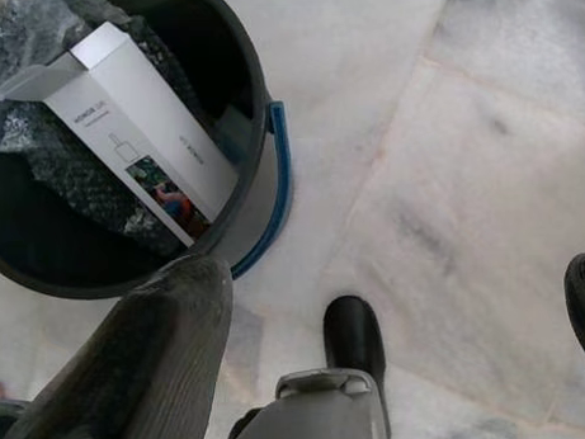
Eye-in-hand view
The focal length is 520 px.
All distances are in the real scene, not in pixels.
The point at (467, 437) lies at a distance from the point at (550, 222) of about 0.276 metres.
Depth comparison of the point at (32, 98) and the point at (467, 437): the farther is the point at (467, 437).
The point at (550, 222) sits 0.600 metres from the camera.
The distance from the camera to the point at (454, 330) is 0.602 metres.
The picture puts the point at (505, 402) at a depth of 0.577 metres.
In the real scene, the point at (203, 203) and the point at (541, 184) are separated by 0.407 metres, point to point.
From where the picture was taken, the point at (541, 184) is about 0.610 metres away.
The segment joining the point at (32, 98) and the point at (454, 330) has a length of 0.513 metres.
